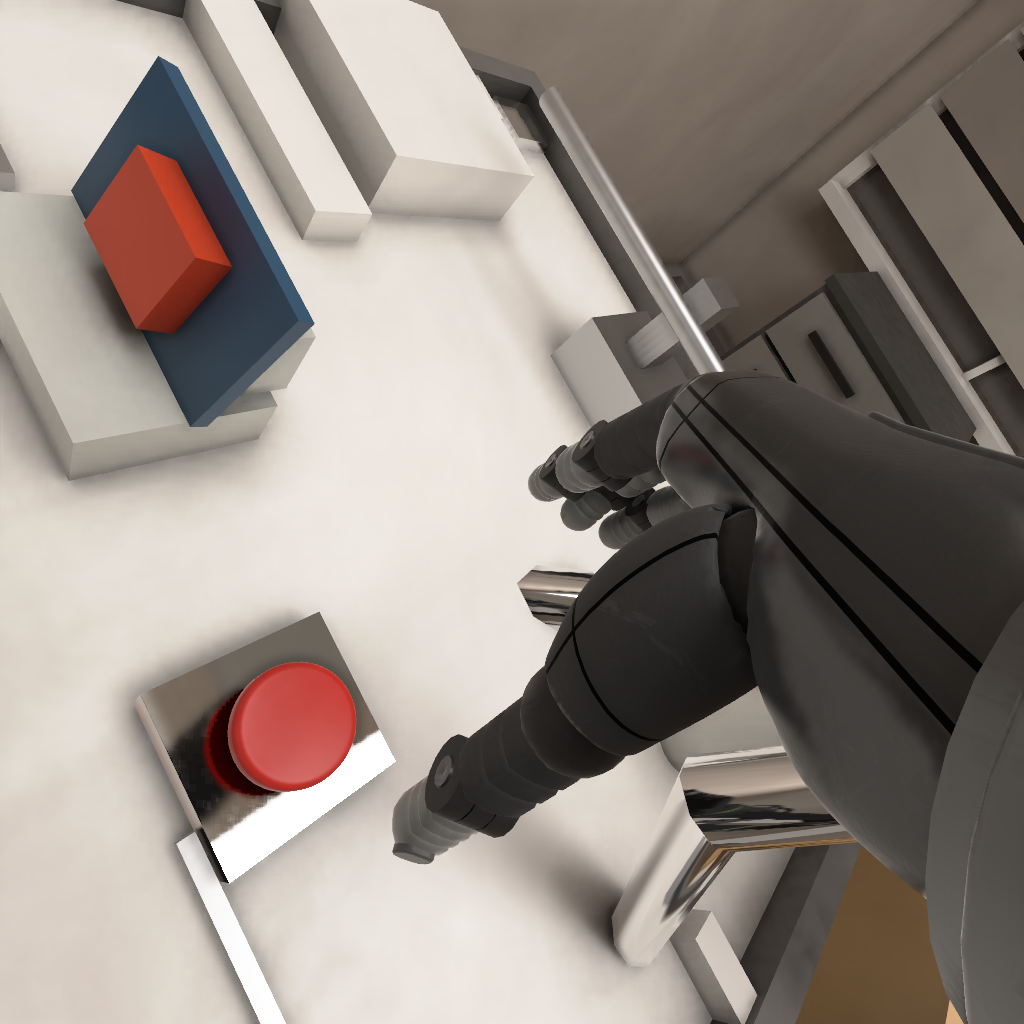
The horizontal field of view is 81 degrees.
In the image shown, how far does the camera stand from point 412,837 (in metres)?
0.115

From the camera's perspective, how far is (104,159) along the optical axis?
305 mm

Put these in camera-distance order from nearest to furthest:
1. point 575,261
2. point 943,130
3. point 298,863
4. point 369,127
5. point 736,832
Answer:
point 736,832, point 298,863, point 369,127, point 575,261, point 943,130

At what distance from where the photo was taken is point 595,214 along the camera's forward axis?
72.7 centimetres

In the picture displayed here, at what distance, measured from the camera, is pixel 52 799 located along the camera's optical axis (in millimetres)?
251

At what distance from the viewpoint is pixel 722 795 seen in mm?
219

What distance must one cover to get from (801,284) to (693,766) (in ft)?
9.386

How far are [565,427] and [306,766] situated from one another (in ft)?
1.232

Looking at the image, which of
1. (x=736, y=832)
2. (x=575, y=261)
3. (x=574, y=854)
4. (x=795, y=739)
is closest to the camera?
(x=795, y=739)

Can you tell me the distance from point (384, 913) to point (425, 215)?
0.541 metres

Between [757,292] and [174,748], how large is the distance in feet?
9.768

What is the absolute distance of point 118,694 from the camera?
279 mm

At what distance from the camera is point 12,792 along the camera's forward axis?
0.245 meters

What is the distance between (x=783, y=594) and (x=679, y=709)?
0.025m

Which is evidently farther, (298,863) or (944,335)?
(944,335)

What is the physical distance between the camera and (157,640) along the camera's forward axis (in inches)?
11.67

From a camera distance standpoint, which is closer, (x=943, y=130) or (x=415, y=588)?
(x=415, y=588)

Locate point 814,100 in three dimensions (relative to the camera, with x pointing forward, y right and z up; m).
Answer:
(2.070, 1.044, 1.420)

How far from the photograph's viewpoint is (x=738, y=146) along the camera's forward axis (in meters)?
2.100

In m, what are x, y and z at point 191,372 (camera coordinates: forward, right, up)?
(0.300, -0.161, 0.070)

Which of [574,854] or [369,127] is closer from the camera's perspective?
[574,854]

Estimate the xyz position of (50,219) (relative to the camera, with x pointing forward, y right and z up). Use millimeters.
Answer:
(307, -236, 150)

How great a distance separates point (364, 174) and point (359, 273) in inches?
3.63
